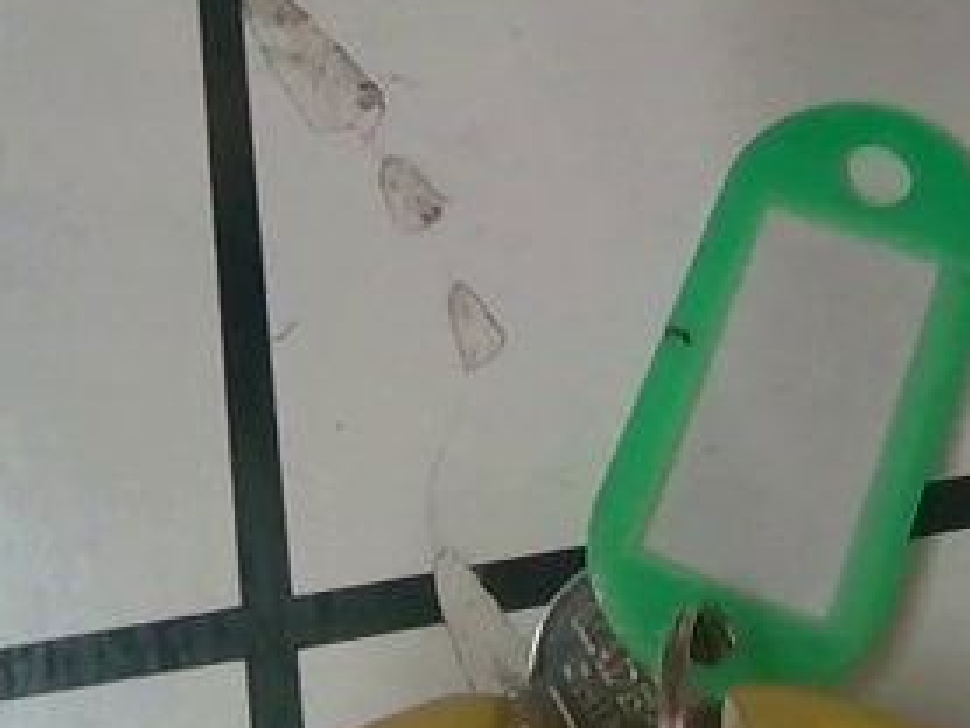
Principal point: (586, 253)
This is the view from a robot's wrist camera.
Operator: What would the coordinates of the green plastic tag be in the camera's reference frame (x right, y down, z forward), in cm?
Robot: (1.4, 1.6, 10.5)
